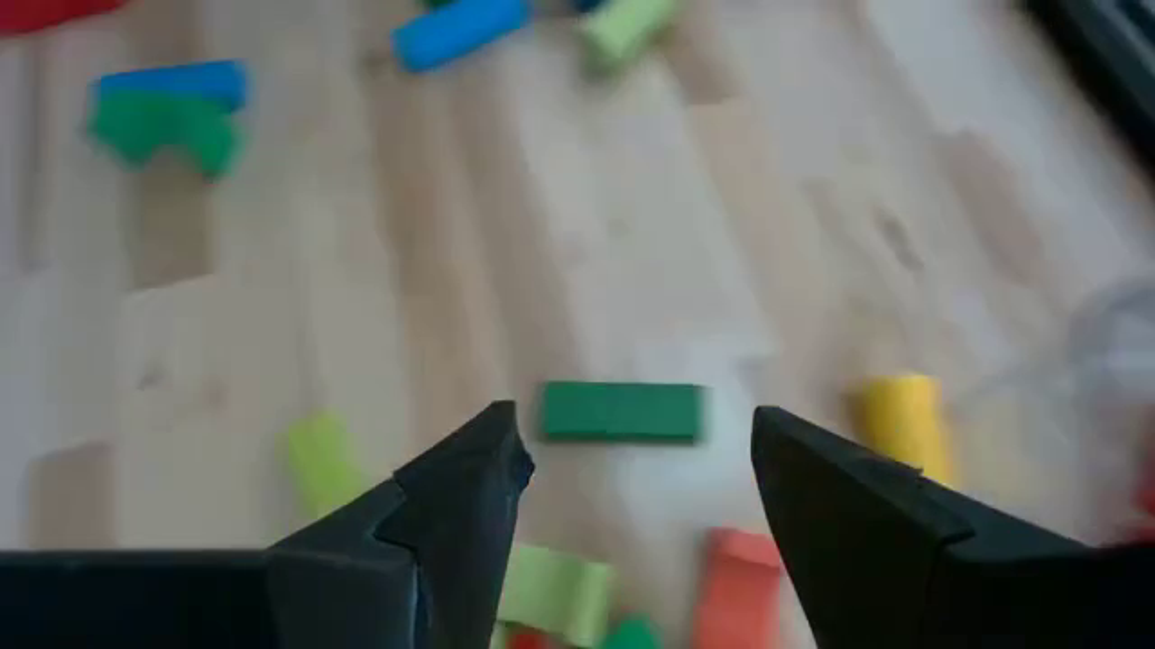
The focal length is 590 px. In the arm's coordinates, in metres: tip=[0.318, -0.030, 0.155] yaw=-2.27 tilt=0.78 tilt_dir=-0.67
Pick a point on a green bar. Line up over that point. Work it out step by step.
Green bar: pixel (621, 410)
Spot straight below the gripper: (623, 518)
Gap right in the image ≈ 0.000 m
Gap up in the image ≈ 0.044 m
Image right, in the arm's axes = (cos(yaw), sin(yaw)) = (cos(-2.27), sin(-2.27)) = (-0.644, -0.765)
Image up, in the arm's axes = (-sin(yaw), cos(yaw)) = (0.765, -0.644)
Move = gap right × image right + gap up × image up = 0.000 × (-0.644, -0.765) + 0.044 × (0.765, -0.644) = (0.034, -0.028) m
New position = tip + move = (0.318, -0.030) + (0.034, -0.028) = (0.352, -0.058) m
Distance to move = √(0.034² + (-0.028)²) = 0.044 m
Lined up already (within 0.02 m)? 0.044 ≥ 0.02, so no
